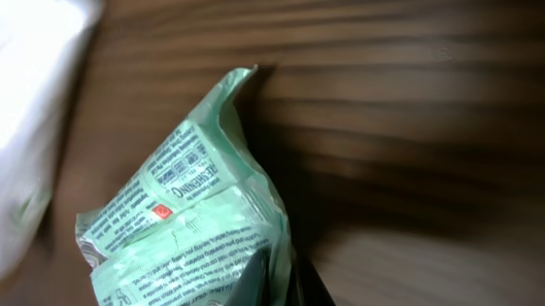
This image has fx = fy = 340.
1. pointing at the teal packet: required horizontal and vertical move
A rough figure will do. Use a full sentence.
The lateral and vertical move bringing the gripper in line with the teal packet is 33mm left and 3mm up.
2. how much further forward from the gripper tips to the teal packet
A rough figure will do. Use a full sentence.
Along the gripper's pointing direction, the teal packet lies ahead of the fingertips by 11mm.
